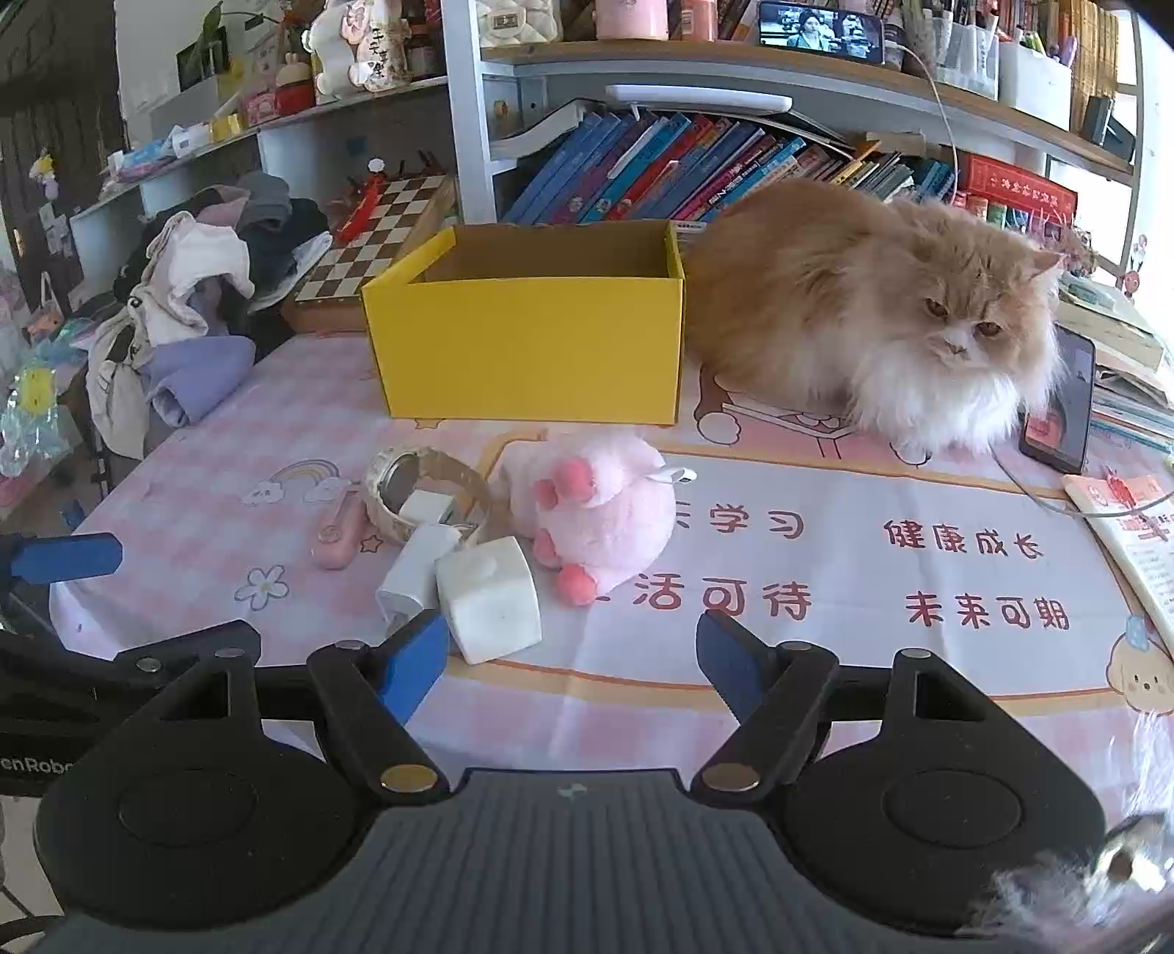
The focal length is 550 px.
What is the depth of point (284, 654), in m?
0.264
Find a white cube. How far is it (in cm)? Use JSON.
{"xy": [490, 599], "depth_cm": 23.6}
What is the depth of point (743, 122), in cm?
56.3
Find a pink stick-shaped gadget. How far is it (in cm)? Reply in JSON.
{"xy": [340, 533], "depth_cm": 31.4}
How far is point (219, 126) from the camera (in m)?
0.668
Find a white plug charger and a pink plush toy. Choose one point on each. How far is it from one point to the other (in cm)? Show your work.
White plug charger: pixel (415, 569), depth ~ 25.4 cm
Pink plush toy: pixel (602, 507), depth ~ 25.8 cm
Gap in the image plane ~ 9.4 cm
Depth gap = 25.8 - 25.4 = 0.4 cm
Straight-line distance = sqrt(gap in the image plane**2 + depth gap**2) = sqrt(9.4**2 + 0.4**2) = 9.4 cm
